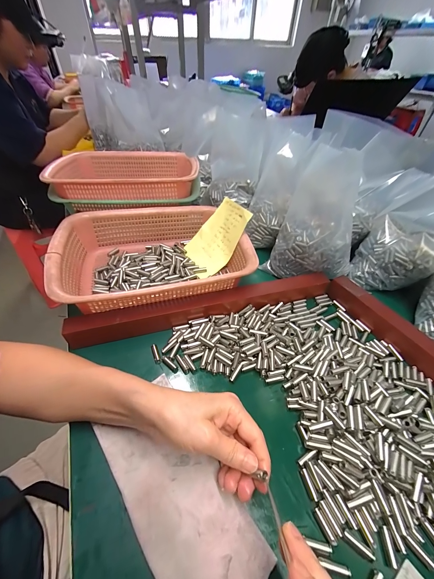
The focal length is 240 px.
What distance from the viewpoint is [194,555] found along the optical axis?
190 millimetres

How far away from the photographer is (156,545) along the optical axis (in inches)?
7.57

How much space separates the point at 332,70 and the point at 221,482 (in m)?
1.353

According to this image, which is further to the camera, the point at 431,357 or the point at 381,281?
the point at 381,281

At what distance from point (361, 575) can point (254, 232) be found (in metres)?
0.459

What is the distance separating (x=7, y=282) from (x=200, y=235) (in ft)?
4.797

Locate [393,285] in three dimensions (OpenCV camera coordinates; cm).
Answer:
(30.4, -0.8, 40.5)

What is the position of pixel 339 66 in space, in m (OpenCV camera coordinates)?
(0.484, -0.883, 0.933)

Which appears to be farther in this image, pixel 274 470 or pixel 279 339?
pixel 279 339

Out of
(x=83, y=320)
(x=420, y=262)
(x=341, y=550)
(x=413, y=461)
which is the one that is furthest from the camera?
(x=420, y=262)

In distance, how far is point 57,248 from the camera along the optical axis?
0.340 meters

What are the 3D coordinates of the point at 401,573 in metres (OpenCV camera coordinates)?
(0.149, 0.230, 0.191)

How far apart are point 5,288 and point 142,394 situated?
5.328ft

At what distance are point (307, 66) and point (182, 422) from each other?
4.268 ft

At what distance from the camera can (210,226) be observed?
47.1cm

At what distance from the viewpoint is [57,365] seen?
0.805 ft

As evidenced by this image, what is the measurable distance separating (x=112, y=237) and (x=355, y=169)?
42.0 cm

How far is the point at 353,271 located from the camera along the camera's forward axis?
0.443 m

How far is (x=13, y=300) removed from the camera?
1.395 meters

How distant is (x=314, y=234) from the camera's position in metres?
0.389

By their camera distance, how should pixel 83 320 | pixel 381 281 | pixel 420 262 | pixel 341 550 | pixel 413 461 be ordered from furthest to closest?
1. pixel 381 281
2. pixel 420 262
3. pixel 83 320
4. pixel 413 461
5. pixel 341 550

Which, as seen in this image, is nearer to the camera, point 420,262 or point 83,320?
point 83,320

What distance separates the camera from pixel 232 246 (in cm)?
42.5
